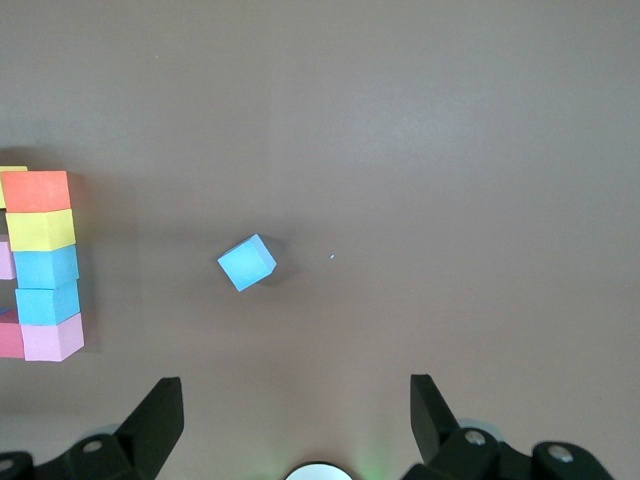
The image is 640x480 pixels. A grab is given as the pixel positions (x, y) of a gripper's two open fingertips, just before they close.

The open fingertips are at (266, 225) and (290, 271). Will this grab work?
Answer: No

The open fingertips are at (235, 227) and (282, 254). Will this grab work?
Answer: No

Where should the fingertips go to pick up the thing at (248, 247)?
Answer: [[234, 238], [261, 284]]

